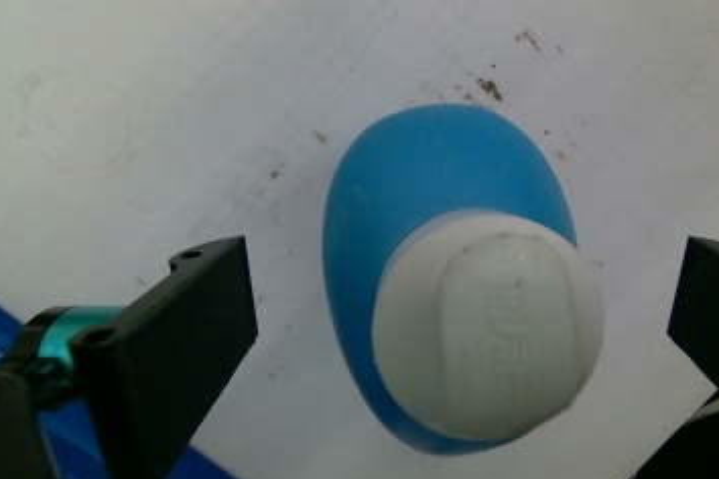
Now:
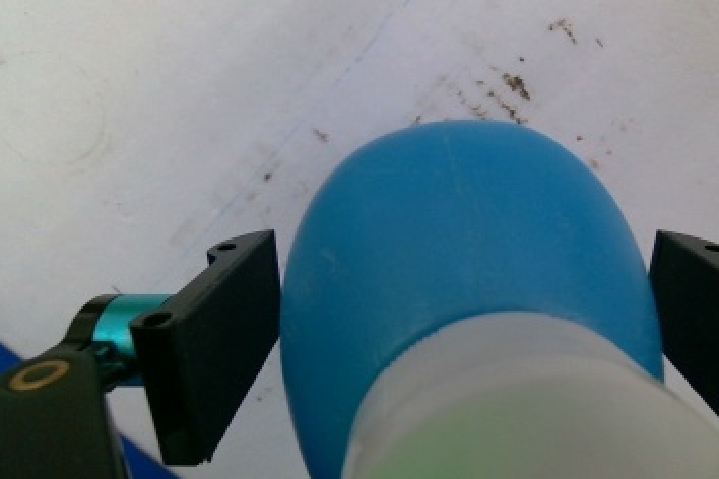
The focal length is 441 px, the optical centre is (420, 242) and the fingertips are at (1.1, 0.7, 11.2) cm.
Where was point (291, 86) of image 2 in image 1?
[293, 94]
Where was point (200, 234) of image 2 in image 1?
[215, 228]
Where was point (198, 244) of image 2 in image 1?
[213, 237]
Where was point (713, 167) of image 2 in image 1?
[664, 154]
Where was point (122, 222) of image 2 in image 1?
[146, 220]
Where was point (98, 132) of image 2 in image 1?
[123, 141]
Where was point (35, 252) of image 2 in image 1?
[66, 250]
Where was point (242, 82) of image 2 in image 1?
[250, 92]
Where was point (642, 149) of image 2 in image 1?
[602, 140]
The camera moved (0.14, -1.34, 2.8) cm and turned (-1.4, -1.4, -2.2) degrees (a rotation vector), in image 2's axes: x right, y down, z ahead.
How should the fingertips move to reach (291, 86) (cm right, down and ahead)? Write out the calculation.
Match in image 1: (293, 94)
Lens distortion: small
Without the rotation = (293, 94) rotated by (1.4, 1.4, 2.2) degrees = (310, 78)
Parallax in x = 310 - 291 = 19 px
Pixels from centre = 310 - 420 = -110 px
Depth = (focal length * move right - pixels from centre * move ahead) / parallax = (441 * 0.14 - (-110) * 2.8) / 19 = (61.74 - (-308)) / 19 = 369.74 / 19 = 19.5 cm
Right of the camera = (x - centre x) * depth / focal length = (291 - 420) * 19.5 / 441 = -5.7 cm
Down from the camera = (y - centre y) * depth / focal length = (86 - 242) * 19.5 / 441 = -6.9 cm
From the fingertips = (right, down, depth) - fingertips = (-5.7, -6.9, 19.5) - (1.1, 0.7, 11.2) = (-6.8, -7.6, 8.3) cm
Is that point where the fingertips would close? no
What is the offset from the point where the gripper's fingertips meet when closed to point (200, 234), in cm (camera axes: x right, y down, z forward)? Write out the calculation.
Match in image 1: (215, 228)
Lens distortion: small
Without the rotation = (215, 228) rotated by (1.4, 1.4, 2.2) degrees = (229, 210)
Parallax in x = 229 - 200 = 29 px
Pixels from centre = 229 - 420 = -191 px
Depth = (focal length * move right - pixels from centre * move ahead) / parallax = (441 * 0.14 - (-191) * 2.8) / 29 = (61.74 - (-534.8)) / 29 = 596.54 / 29 = 20.6 cm
Right of the camera = (x - centre x) * depth / focal length = (200 - 420) * 20.6 / 441 = -10.3 cm
Down from the camera = (y - centre y) * depth / focal length = (234 - 242) * 20.6 / 441 = -0.4 cm
From the fingertips = (right, down, depth) - fingertips = (-10.3, -0.4, 20.6) - (1.1, 0.7, 11.2) = (-11.4, -1.1, 9.4) cm
Is that point where the fingertips would close? no
